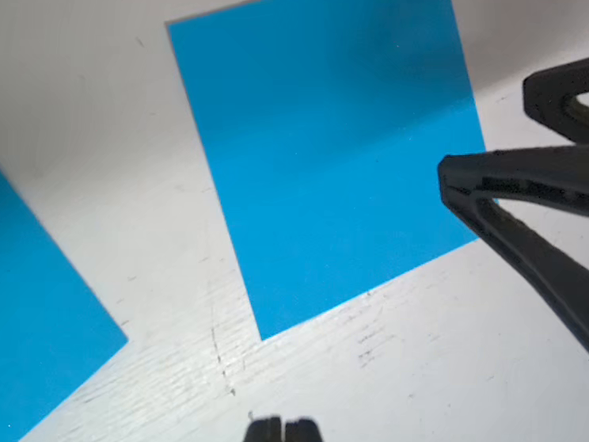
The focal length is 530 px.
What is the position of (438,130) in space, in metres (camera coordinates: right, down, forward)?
(0.062, -0.038, 0.226)

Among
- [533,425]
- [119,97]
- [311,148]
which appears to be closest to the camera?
[119,97]

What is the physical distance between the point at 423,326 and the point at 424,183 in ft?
0.191

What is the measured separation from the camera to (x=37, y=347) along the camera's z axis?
190mm

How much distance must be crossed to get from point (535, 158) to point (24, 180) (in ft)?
0.522

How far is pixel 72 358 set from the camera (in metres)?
0.194

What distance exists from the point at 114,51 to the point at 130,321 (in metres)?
0.091

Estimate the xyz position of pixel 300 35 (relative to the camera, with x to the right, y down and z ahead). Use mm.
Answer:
(2, -68, 199)

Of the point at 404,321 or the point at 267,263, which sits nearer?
the point at 267,263

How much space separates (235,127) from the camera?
19.8cm

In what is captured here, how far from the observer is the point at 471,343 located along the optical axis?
24.9 centimetres

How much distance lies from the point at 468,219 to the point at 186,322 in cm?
10.7

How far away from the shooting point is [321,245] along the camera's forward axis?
0.712 ft

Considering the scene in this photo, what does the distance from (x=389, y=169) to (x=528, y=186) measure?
0.083 metres

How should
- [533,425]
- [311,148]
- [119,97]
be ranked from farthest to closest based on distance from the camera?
1. [533,425]
2. [311,148]
3. [119,97]

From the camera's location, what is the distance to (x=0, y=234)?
0.179 meters

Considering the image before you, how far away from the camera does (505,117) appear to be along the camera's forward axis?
0.236 m

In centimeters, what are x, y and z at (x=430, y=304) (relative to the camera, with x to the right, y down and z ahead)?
(5.9, 3.2, 23.9)

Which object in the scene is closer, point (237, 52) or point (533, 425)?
point (237, 52)

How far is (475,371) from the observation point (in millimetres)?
253

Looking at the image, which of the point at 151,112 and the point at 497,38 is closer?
the point at 151,112

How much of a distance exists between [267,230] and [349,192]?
0.037 m

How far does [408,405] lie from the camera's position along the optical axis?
0.243 m
